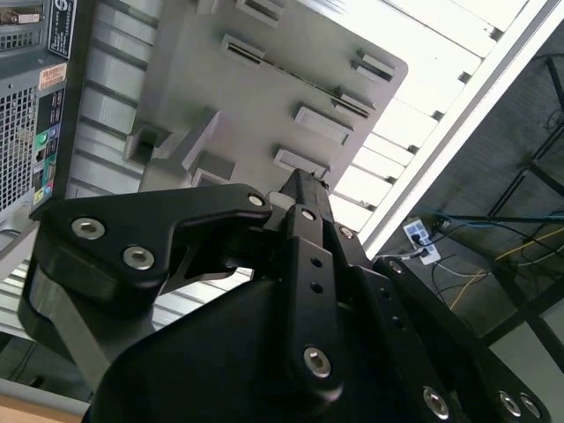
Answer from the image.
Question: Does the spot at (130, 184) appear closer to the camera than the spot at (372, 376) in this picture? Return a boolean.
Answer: false

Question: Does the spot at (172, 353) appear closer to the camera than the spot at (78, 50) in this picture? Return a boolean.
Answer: true

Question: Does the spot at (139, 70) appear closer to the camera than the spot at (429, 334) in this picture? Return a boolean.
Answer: false

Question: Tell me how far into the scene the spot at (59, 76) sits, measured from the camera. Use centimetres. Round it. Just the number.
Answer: 31

